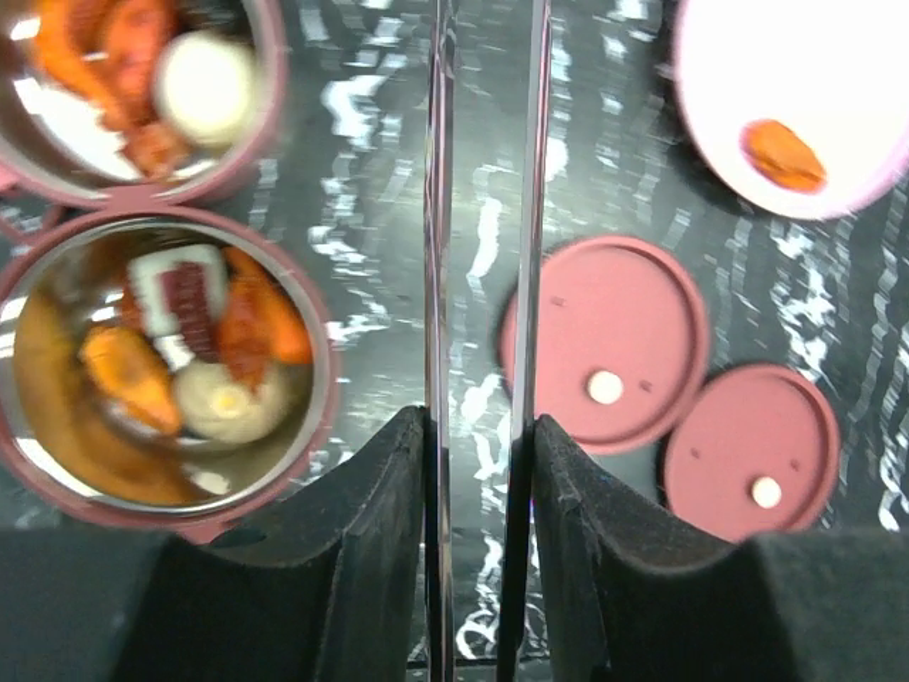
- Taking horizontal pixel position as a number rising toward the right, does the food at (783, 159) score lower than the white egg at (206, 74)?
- no
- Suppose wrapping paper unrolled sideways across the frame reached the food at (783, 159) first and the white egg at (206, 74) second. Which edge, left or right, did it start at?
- right
